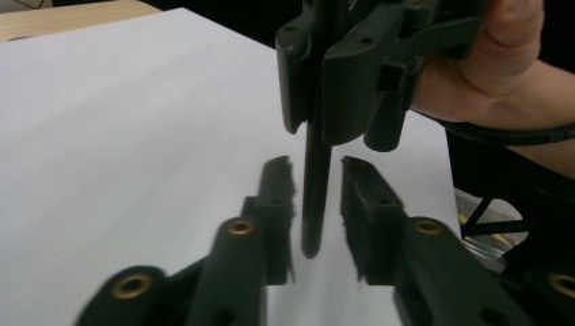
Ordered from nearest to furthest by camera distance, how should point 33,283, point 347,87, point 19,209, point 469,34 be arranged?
point 347,87, point 469,34, point 33,283, point 19,209

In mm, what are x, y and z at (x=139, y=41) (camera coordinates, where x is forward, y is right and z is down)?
(387, -197, -161)

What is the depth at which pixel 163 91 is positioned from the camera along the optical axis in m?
0.32

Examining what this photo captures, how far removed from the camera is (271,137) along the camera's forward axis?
32.0cm

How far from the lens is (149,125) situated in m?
0.27

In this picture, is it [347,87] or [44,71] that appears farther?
[44,71]

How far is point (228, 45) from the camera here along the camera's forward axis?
46.6 cm

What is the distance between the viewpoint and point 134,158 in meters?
0.24

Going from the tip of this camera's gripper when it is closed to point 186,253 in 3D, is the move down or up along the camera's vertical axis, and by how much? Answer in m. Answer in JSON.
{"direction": "down", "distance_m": 0.052}

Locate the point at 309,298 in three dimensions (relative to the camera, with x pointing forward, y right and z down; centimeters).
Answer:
(19.7, 1.5, 9.1)

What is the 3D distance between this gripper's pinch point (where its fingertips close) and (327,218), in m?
0.15

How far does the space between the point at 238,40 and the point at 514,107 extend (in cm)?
41.8

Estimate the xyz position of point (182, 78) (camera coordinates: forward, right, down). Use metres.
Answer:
(0.353, -0.127, -0.102)

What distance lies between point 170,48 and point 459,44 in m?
0.39

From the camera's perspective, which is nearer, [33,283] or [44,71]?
[33,283]

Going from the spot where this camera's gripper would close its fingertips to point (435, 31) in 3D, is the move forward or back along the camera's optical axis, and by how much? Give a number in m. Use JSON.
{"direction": "back", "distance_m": 0.024}

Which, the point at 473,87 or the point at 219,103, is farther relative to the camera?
the point at 219,103

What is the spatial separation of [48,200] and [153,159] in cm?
7.5

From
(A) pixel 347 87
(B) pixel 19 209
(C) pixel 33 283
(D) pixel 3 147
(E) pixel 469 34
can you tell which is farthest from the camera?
(D) pixel 3 147

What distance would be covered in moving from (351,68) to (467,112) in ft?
0.51

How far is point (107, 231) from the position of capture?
7.39 inches

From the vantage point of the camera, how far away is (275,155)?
29.9cm

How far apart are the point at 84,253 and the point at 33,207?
49 mm

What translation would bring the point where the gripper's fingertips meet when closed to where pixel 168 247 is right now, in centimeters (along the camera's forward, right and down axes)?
(7.9, -8.8, 4.8)

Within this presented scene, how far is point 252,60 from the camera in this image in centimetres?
45.1

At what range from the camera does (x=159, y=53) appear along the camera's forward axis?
1.244ft

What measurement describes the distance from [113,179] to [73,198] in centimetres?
2.8
